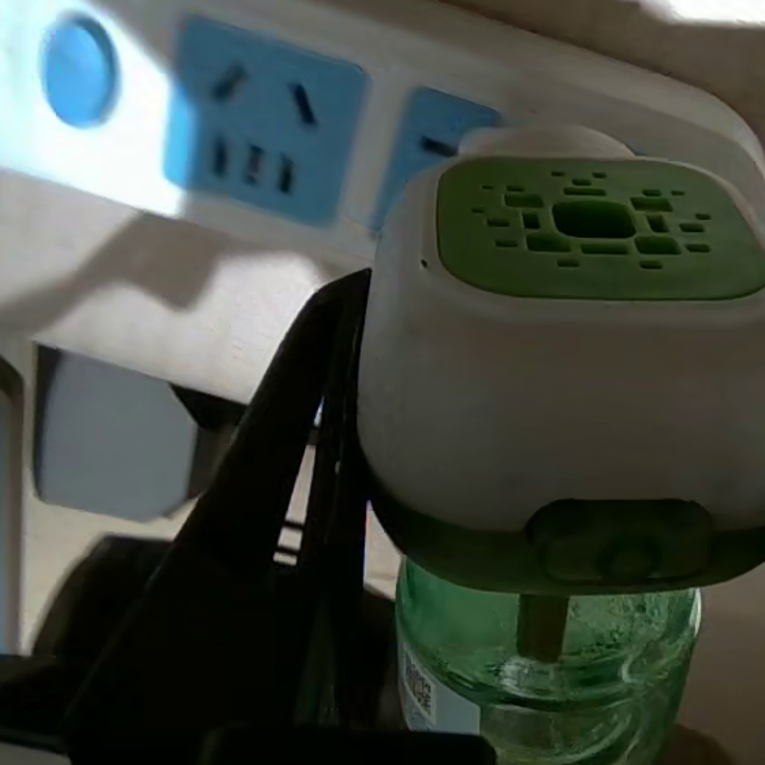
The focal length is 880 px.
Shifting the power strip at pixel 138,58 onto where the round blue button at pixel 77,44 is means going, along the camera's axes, 0.5 inches left, 0.1 inches up and 0.0 inches back.
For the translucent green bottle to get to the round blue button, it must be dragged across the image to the left.
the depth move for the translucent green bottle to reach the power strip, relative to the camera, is farther
